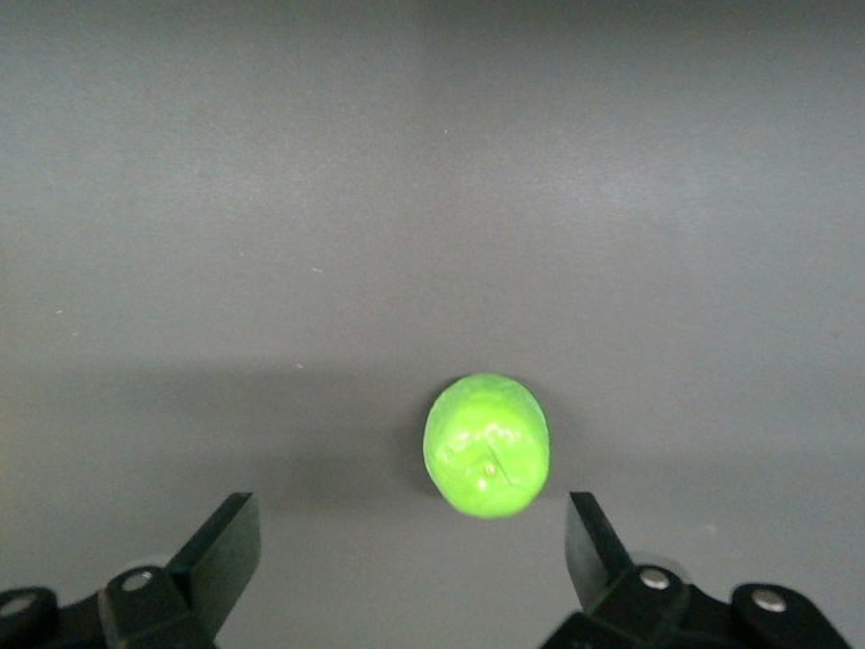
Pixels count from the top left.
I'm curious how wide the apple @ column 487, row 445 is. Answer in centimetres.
6.6

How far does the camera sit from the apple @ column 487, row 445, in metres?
0.259

